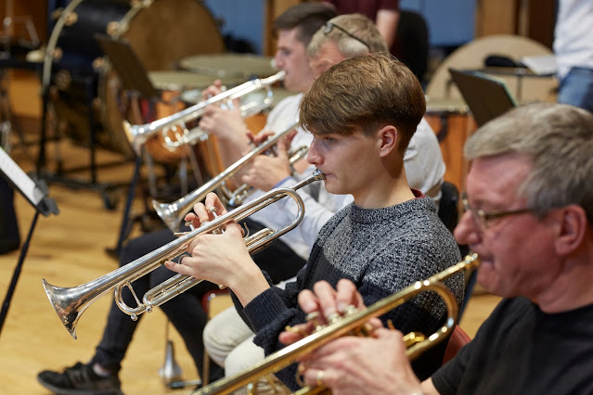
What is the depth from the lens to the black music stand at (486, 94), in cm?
502.3
